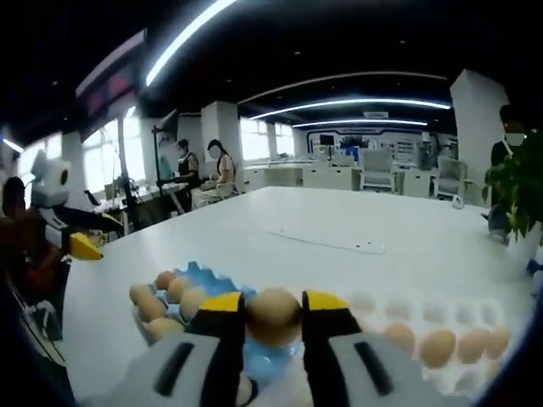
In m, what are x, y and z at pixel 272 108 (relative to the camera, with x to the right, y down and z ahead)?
(-0.037, -3.204, 4.995)

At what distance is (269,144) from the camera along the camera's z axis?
601.4 cm

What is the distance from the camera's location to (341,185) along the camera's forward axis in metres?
2.38

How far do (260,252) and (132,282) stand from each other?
29.0cm

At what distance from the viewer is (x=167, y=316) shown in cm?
15.7

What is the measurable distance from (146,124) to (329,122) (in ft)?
19.59

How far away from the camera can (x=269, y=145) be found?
602.1 cm

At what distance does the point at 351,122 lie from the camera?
5739 millimetres

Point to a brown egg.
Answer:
[272,315]

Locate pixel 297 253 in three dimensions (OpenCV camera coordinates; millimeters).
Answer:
(48, 89, 359)

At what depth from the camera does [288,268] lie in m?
0.31

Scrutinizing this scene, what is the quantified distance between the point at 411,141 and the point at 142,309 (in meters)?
7.44

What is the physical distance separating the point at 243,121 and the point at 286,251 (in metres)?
5.81

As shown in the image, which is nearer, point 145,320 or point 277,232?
point 145,320

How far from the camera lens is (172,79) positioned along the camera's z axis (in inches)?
88.84

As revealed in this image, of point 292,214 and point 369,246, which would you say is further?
point 292,214

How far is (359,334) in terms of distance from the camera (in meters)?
0.05

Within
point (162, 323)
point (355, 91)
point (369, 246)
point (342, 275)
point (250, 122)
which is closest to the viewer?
point (162, 323)
